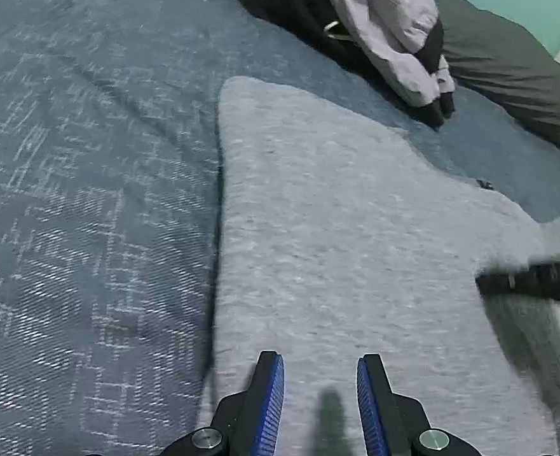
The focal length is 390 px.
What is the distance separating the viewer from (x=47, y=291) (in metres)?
0.137

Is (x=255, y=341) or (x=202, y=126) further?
(x=202, y=126)

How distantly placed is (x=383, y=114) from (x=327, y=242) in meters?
0.291

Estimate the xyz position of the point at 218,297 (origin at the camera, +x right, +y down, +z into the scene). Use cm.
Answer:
(-2.4, 2.6, 14.8)

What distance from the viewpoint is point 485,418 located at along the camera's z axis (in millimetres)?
179

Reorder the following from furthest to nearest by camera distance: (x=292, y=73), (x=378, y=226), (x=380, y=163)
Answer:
(x=292, y=73)
(x=380, y=163)
(x=378, y=226)

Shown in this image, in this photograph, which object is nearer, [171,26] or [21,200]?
[21,200]

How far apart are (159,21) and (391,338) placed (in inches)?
13.70

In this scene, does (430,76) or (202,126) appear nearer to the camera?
(202,126)

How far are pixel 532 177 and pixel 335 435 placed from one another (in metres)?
0.736

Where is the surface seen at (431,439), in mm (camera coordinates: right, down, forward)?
(32, 46, 72)

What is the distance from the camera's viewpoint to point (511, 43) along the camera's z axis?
83.9cm

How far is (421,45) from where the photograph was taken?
48.5 centimetres

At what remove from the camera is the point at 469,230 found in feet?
0.999

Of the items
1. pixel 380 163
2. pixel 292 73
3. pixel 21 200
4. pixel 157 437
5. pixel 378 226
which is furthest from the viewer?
pixel 292 73

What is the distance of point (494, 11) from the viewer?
1.026 metres

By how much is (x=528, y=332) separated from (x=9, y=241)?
0.339 metres

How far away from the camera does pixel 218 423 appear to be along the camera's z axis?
85 mm

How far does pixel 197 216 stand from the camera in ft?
0.656

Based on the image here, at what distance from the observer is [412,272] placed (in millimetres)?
229

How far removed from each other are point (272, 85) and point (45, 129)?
0.564 ft

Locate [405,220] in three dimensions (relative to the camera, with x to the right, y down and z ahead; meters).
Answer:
(0.087, -0.006, 0.261)

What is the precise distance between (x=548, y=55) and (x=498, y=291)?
1.103 meters
